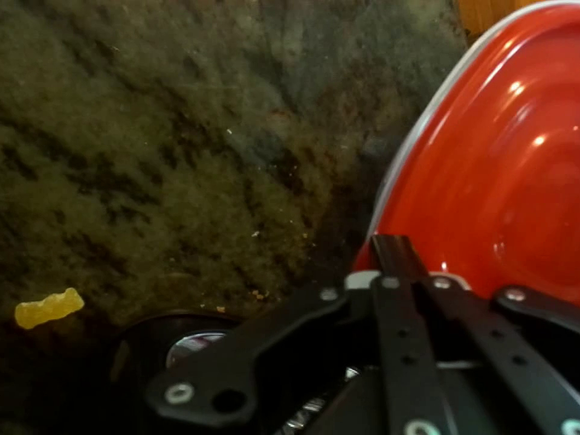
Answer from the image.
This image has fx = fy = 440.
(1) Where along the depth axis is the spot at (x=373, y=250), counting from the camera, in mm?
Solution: About 155 mm from the camera.
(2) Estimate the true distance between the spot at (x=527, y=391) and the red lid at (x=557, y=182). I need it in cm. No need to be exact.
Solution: ~13 cm
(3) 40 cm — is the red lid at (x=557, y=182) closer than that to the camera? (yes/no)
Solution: yes
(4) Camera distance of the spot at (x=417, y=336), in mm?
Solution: About 95 mm from the camera.
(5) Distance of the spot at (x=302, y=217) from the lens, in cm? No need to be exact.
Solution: 25 cm or so.
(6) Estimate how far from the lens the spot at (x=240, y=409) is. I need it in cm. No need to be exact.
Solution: 9 cm or so.
